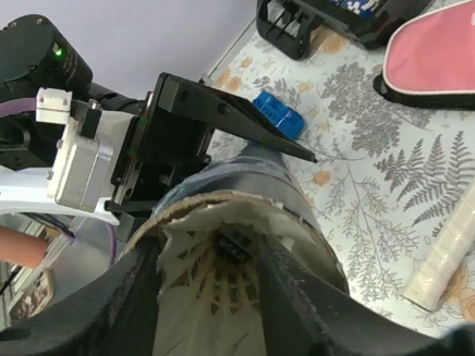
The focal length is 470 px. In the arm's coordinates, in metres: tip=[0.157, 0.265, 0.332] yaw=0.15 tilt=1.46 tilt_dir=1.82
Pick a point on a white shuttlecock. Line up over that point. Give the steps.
White shuttlecock: at (203, 329)
Spot straight below the gripper: (208, 244)
Error right in the picture ~ -0.011 m
Error up in the picture ~ -0.023 m
Picture right, in the arm's axes = (cos(yaw), sin(yaw)) = (cos(0.15), sin(0.15)) = (0.989, 0.149)
Picture up, in the arm's axes = (-sin(yaw), cos(yaw)) = (-0.149, 0.989)
Move = error right * picture right + error up * picture up = -0.011 * (0.989, 0.149) + (-0.023) * (-0.149, 0.989) = (-0.007, -0.024) m
New position = tip + move = (0.157, 0.265) + (-0.007, -0.024) = (0.150, 0.241) m
Length of the move = sqrt((-0.007)**2 + (-0.024)**2) = 0.025 m
Lined up before the move (within 0.02 m)? 0.025 >= 0.02, so no
